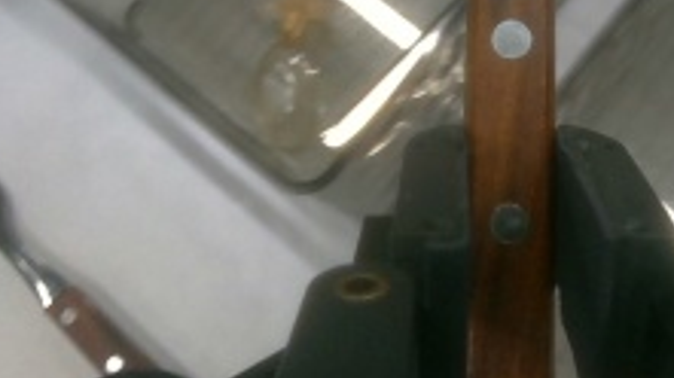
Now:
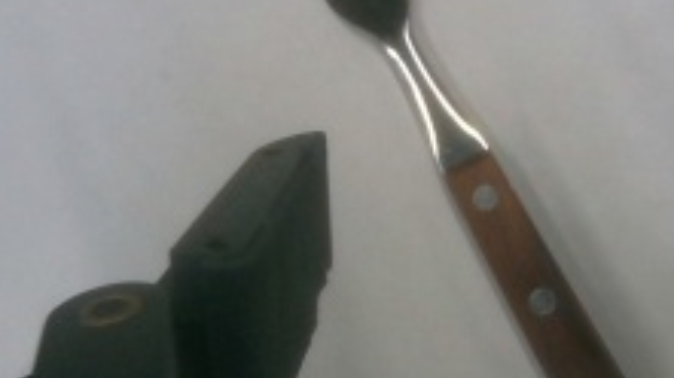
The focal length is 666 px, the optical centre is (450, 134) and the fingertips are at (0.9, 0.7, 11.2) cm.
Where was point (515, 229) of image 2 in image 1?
[92, 325]
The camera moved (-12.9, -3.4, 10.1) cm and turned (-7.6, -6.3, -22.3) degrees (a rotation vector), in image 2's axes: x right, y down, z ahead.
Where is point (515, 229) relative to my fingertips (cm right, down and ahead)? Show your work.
Same point in image 1: (92, 325)
Lens distortion: small
With the camera's turn undone = (92, 325) rotated by (7.6, 6.3, 22.3) degrees = (159, 102)
Parallax in x = 159 − 515 = -356 px
Pixels from centre = 159 − 450 = -291 px
Depth = (focal length × move right − pixels from centre × move ahead) ÷ parallax = (666 × (-12.9) − (-291) × 10.1) ÷ (-356) = (-8591.4 − (-2939.1)) ÷ (-356) = -5652.3 ÷ (-356) = 15.9 cm
Right of the camera = (x − centre x) × depth ÷ focal length = (515 − 450) × 15.9 ÷ 666 = 1.6 cm
Down from the camera = (y − centre y) × depth ÷ focal length = (229 − 134) × 15.9 ÷ 666 = 2.3 cm
From the fingertips = (right, down, depth) − fingertips = (1.6, 2.3, 15.9) − (0.9, 0.7, 11.2) = (0.7, 1.6, 4.7) cm
Between the fingers? no
